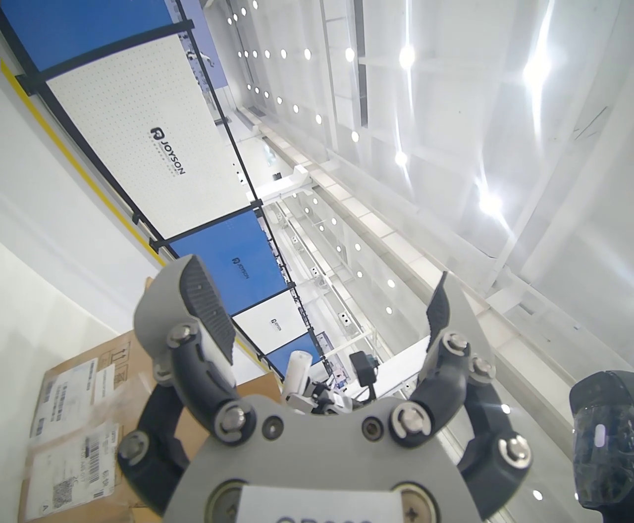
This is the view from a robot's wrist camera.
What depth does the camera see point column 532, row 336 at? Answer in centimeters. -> 461.2cm from the camera.
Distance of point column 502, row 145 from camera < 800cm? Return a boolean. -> True
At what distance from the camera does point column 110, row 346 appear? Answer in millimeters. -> About 340mm from the camera.
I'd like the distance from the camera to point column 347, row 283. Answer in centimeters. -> 840.0cm from the camera.
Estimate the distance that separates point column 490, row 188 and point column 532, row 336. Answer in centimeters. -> The distance is about 313.5cm.
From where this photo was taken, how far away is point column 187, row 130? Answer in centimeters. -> 194.3cm, roughly.
